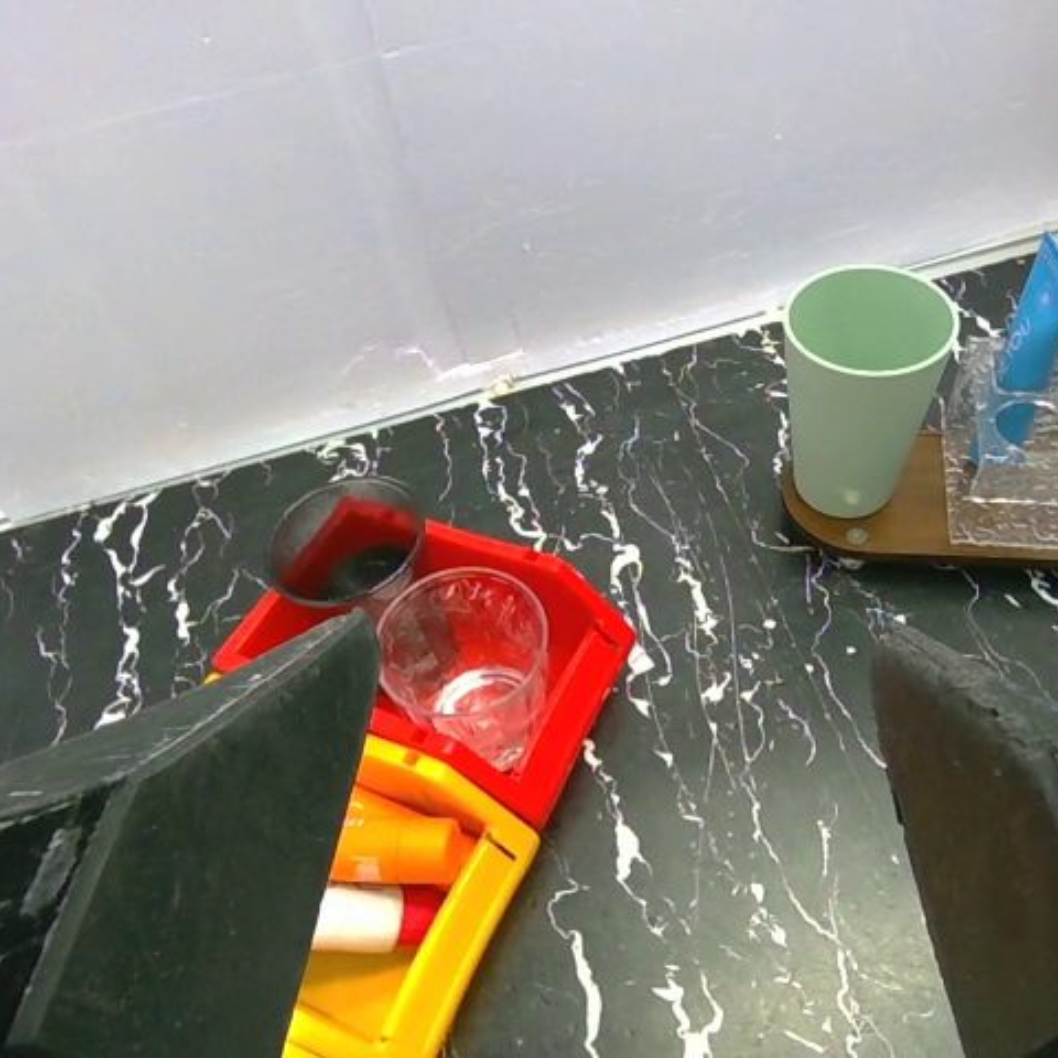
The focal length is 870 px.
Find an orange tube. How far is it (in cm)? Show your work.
Pixel: (422, 849)
Opposite edges: (402, 883), (405, 821)
Size in the image = sqrt((405 - 402)^2 + (883 - 821)^2) = 62 px
Actual size ≈ 2.6 cm
Distance = focal length * actual size / size in the image = 870 * 2.6 / 62 = 36.5 cm
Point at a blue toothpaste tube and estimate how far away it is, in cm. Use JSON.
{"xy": [1026, 364], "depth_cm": 45.4}
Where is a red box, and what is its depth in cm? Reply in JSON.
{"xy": [589, 638], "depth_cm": 46.4}
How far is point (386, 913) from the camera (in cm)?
39.0
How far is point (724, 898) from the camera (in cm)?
41.9
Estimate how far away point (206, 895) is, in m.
0.092
